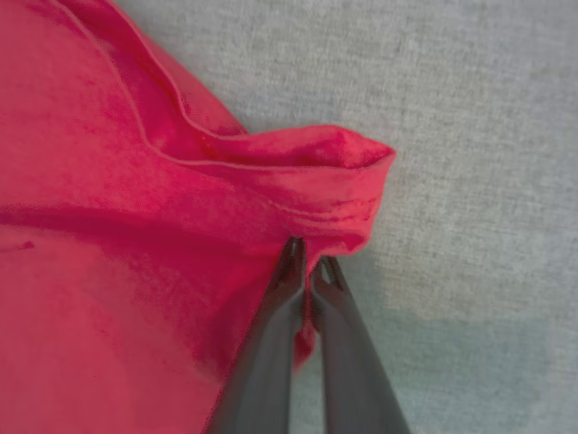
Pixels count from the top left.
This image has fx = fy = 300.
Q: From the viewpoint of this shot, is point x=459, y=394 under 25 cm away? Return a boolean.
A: True
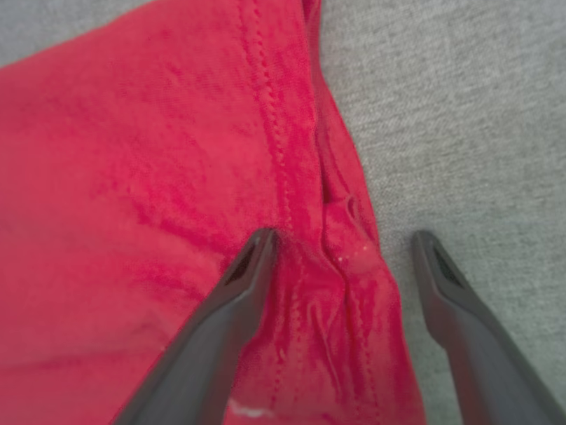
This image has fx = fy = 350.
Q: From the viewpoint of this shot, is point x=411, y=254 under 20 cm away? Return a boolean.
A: True
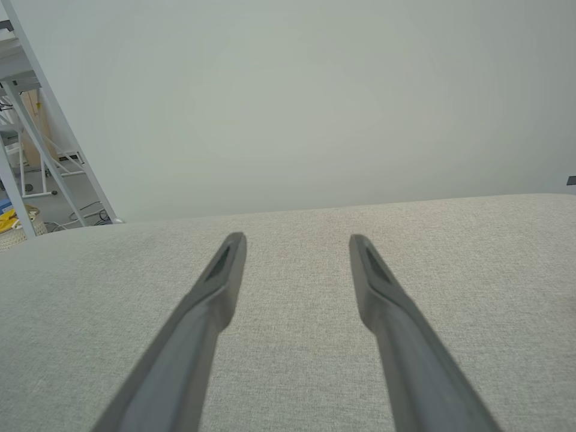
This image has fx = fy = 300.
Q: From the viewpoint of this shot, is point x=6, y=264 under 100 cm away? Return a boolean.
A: True
